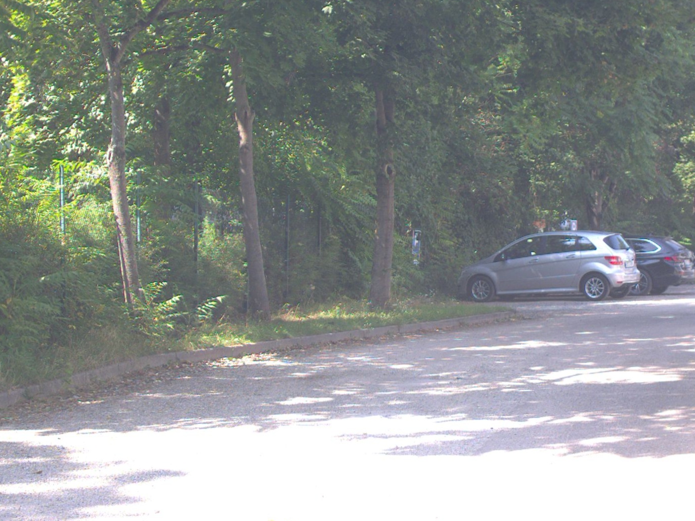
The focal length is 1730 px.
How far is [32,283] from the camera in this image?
17295 mm

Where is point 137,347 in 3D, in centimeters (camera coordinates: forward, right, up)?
(1791, -218, -89)

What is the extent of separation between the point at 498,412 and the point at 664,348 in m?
6.79

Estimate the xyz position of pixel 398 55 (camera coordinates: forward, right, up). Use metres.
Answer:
(25.99, 0.77, 3.07)

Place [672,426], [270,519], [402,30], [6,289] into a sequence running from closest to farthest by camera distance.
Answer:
1. [270,519]
2. [672,426]
3. [6,289]
4. [402,30]

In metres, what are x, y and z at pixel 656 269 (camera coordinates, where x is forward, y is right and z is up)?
(41.07, 7.35, -0.22)

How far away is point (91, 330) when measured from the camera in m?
17.7

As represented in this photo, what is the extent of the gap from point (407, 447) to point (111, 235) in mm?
8939

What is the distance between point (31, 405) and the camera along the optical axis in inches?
569

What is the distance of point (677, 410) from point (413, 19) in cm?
1259

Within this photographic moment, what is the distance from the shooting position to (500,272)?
40.2m

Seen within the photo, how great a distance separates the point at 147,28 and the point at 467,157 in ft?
62.1

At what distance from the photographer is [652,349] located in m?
20.3

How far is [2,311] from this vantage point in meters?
15.7

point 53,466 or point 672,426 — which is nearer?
point 53,466

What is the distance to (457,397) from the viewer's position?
15.3 m

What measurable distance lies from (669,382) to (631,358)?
2.79 m

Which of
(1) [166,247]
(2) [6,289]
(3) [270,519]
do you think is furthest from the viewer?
(1) [166,247]

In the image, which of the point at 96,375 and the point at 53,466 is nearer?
the point at 53,466

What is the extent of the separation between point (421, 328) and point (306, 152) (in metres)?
10.2

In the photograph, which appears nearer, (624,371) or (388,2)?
(624,371)

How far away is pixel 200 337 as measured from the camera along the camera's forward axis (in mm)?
19741

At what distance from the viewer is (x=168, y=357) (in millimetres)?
18303
